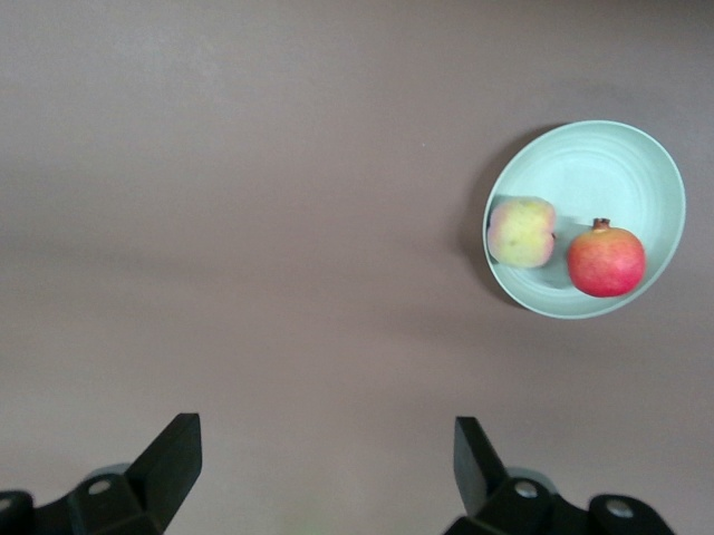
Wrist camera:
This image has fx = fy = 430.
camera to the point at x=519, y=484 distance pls 10.6 centimeters
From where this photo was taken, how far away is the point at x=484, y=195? 50.4 centimeters
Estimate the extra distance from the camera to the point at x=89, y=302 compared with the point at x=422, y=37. 8.8 centimeters
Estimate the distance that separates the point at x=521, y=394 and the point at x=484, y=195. 26.8 centimeters
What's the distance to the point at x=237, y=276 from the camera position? 53.4 centimeters
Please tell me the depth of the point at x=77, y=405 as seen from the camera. 58.7 centimeters
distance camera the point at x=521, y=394 56.9 centimeters
